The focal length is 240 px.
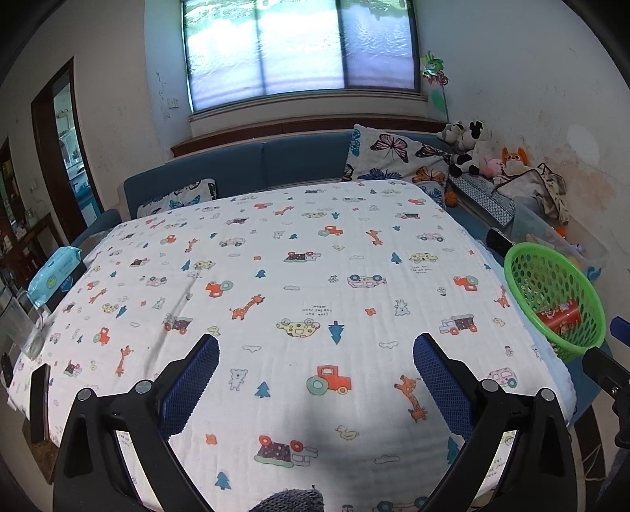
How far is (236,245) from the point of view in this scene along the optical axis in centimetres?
43.6

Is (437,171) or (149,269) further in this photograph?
(437,171)

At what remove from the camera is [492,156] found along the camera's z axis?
3.136 feet

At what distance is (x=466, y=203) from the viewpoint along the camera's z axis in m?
1.12

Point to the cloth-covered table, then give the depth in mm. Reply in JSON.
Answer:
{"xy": [299, 276], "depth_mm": 354}

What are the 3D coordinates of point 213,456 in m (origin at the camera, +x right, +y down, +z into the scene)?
(-0.094, 0.176, 0.161)

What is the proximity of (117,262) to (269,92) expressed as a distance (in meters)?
1.90

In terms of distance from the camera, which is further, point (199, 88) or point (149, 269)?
point (199, 88)

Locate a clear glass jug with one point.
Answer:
[22,327]

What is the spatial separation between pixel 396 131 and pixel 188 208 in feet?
4.36

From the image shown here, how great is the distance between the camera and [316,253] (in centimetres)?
39.5

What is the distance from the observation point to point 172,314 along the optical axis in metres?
0.31

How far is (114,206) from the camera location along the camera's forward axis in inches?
54.91

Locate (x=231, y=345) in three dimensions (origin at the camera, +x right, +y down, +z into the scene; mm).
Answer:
(-98, 92, 266)

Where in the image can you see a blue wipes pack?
[55, 272]

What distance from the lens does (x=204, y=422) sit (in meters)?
0.19

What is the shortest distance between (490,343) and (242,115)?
6.993ft

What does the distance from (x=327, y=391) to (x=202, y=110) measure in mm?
2303

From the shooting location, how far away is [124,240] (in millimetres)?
529
